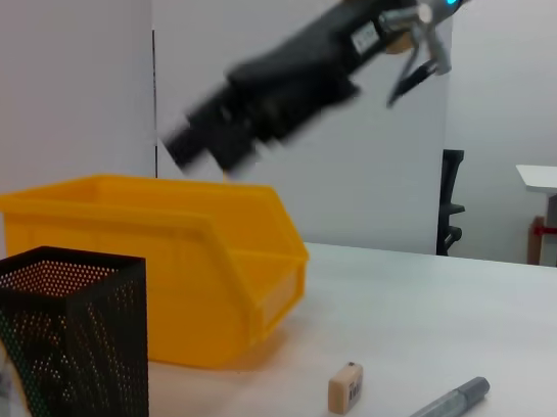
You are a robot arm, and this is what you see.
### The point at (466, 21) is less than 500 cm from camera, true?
yes

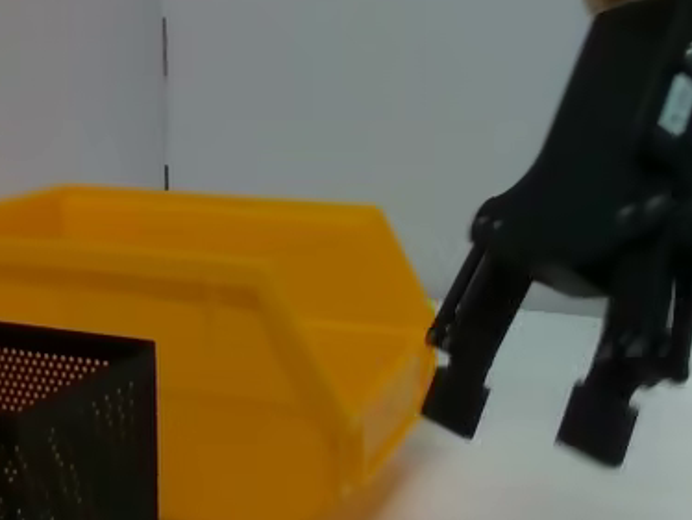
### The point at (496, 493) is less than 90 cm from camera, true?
yes

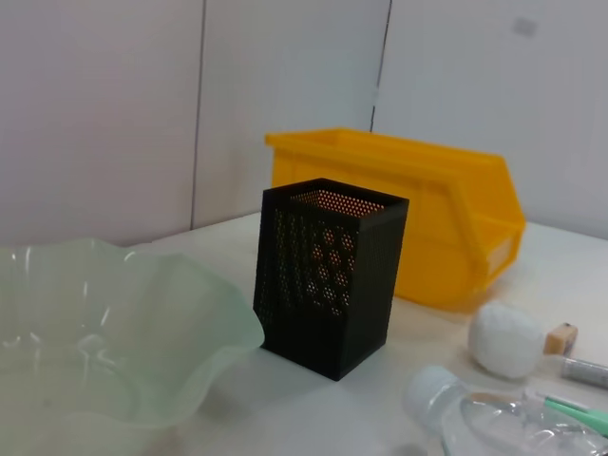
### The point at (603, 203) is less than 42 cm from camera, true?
no

